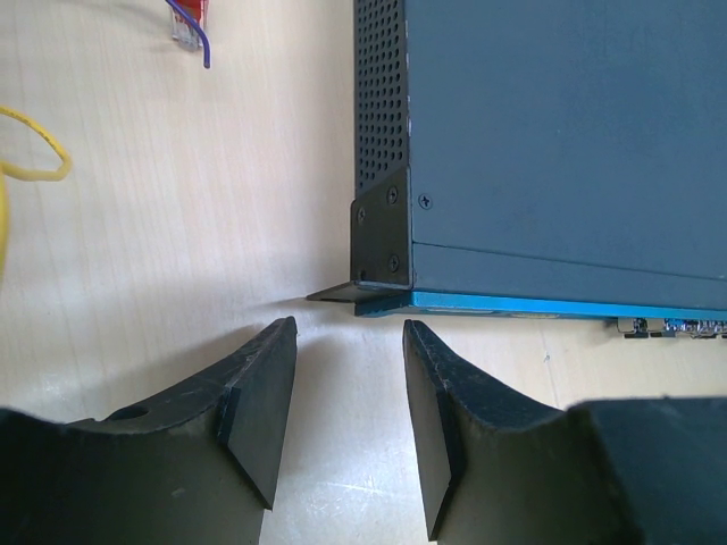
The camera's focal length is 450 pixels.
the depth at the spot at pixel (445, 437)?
roughly 0.079 meters
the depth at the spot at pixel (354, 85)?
roughly 0.189 meters
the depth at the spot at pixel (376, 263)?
roughly 0.162 meters
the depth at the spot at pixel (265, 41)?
roughly 0.176 meters
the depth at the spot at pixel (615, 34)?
roughly 0.217 meters
